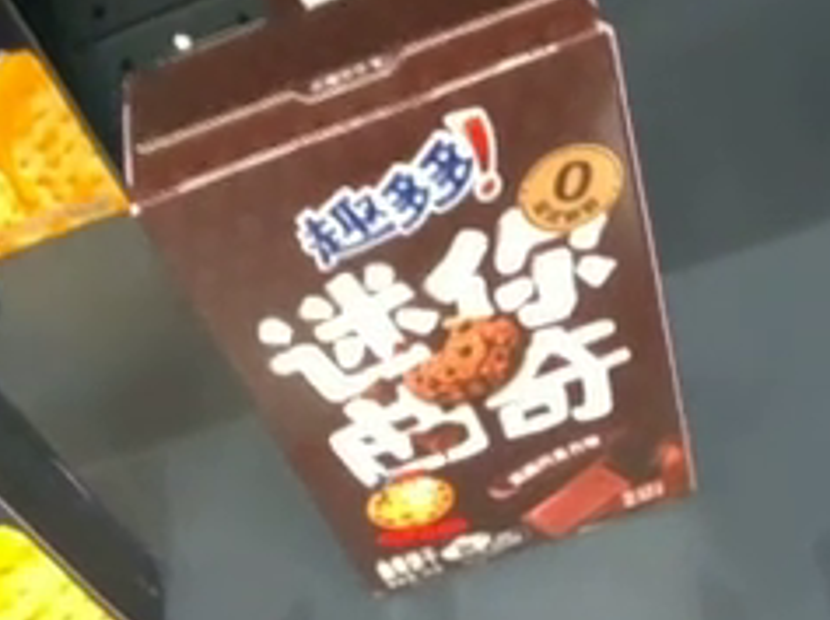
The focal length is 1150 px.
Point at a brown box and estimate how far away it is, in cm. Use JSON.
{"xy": [383, 152], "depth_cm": 20.4}
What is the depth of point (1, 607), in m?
0.289
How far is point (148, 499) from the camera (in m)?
0.364
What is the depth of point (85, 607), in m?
0.296
